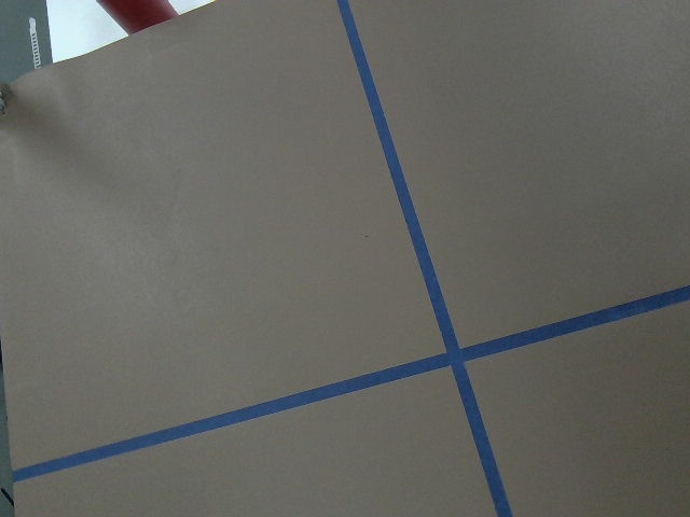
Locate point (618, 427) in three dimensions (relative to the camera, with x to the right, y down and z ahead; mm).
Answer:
(186, 113, 342)

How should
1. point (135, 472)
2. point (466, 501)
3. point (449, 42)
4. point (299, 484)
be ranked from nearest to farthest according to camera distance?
1. point (466, 501)
2. point (299, 484)
3. point (135, 472)
4. point (449, 42)

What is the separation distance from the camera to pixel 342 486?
36.9 centimetres

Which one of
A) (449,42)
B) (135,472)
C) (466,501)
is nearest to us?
(466,501)

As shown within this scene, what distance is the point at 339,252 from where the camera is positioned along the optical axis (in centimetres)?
41.0

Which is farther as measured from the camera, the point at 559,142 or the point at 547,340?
the point at 559,142

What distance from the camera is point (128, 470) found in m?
0.404

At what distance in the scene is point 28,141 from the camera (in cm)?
50.3

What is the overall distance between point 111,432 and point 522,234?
0.368 meters

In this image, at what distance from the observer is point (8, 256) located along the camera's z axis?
0.476 metres

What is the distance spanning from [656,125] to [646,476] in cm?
25.5

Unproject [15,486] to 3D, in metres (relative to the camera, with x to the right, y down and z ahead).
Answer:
(-0.279, 0.190, 0.421)

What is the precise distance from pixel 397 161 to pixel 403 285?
10.6 centimetres

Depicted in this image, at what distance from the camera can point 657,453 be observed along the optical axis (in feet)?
1.095

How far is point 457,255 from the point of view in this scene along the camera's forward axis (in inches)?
15.37

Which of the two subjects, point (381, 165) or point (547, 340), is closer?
point (547, 340)

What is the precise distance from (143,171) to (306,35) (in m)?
0.197

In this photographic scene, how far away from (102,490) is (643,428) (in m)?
0.410

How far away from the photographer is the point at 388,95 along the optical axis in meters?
0.433

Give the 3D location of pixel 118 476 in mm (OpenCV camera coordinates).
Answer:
(-184, 174, 404)

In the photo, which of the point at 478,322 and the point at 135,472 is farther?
the point at 135,472

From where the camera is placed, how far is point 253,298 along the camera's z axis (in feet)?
1.363

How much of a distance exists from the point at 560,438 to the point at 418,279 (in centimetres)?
14.9
